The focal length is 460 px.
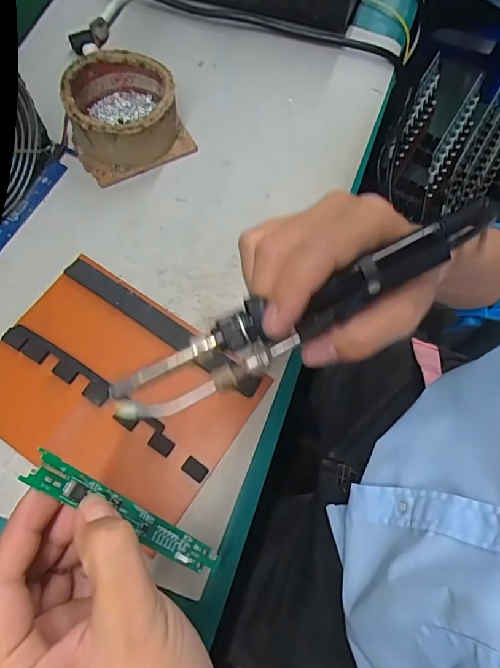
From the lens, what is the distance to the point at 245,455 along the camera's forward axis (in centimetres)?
30.1

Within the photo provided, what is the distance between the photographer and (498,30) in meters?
0.947

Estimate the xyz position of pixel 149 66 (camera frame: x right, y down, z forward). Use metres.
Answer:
(-0.079, -0.210, 0.362)

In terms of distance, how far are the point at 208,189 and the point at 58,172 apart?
121 mm

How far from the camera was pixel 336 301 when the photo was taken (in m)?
0.227

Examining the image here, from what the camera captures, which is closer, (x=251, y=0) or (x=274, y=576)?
(x=251, y=0)

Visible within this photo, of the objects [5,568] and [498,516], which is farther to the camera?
[498,516]

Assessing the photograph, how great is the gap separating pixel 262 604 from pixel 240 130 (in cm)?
44.9

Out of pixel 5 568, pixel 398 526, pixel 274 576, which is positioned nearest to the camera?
pixel 5 568

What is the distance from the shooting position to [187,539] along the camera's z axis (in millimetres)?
234

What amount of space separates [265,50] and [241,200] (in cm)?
16.3

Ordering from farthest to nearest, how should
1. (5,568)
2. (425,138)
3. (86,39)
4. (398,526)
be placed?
(425,138)
(86,39)
(398,526)
(5,568)

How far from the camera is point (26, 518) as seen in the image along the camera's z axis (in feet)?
0.622

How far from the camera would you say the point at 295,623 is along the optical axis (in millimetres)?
451

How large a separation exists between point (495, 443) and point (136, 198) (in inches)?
12.74

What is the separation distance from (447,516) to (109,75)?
42.5 centimetres

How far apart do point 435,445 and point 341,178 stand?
0.233 meters

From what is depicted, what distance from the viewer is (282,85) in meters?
0.406

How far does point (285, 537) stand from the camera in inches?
20.20

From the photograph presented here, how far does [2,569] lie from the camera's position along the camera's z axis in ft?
0.583

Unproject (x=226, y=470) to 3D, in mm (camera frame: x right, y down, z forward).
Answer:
(-15, 88, 295)

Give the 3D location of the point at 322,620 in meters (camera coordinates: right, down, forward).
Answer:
(0.071, 0.282, 0.453)

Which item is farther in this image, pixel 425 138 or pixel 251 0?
pixel 425 138
